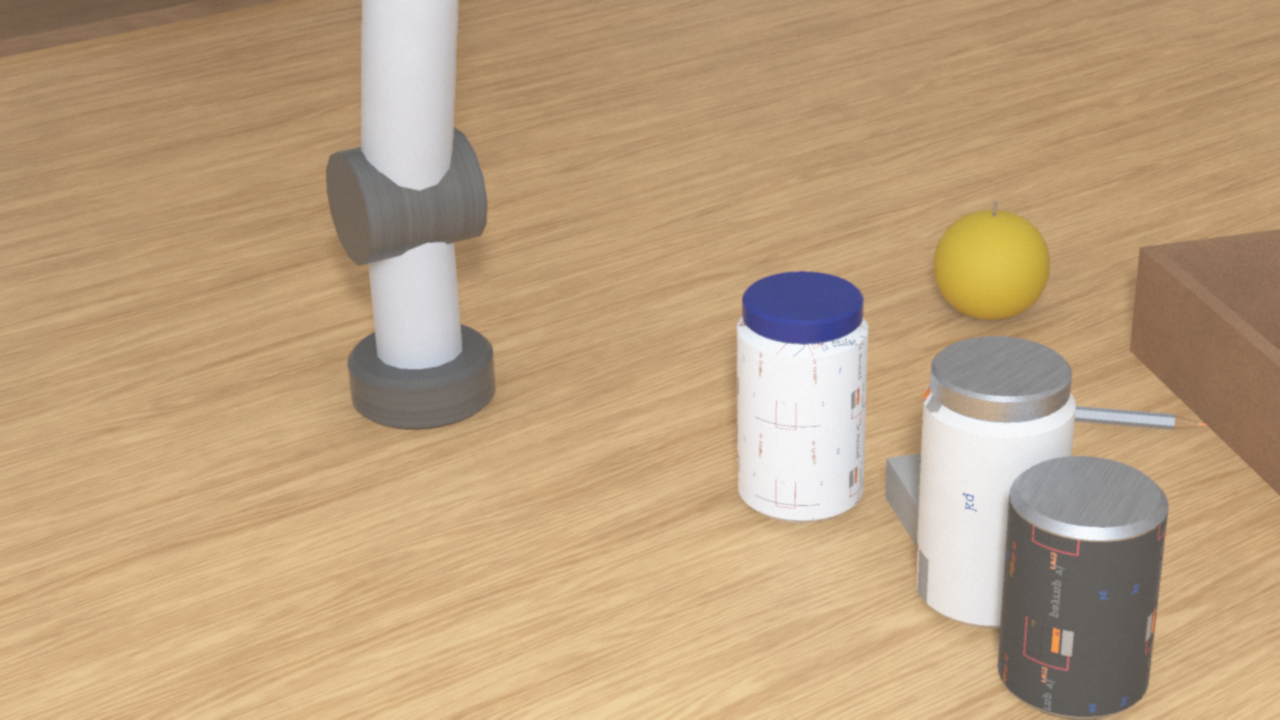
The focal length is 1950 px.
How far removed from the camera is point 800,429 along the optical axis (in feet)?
3.541

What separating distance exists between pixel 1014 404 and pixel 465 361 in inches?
15.88

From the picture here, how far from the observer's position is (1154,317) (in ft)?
4.106

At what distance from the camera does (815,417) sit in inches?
42.36

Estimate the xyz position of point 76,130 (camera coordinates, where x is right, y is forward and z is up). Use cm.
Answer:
(-49.9, 172.6, 20.3)

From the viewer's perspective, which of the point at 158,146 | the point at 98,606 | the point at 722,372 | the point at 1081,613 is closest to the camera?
the point at 1081,613

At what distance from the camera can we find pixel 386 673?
0.998m

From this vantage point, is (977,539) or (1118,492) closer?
(1118,492)

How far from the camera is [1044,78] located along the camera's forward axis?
69.95 inches

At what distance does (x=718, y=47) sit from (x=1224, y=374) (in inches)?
32.41

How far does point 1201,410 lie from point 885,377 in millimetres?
199

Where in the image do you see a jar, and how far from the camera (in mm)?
(801, 396), 1070 mm

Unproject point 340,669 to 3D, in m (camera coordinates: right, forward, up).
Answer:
(-0.154, 1.002, -0.159)

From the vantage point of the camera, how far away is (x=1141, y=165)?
1583mm

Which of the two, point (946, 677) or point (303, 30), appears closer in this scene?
point (946, 677)

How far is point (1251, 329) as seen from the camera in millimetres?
1150

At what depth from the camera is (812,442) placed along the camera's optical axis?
3.553 feet

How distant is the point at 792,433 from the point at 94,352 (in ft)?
1.722
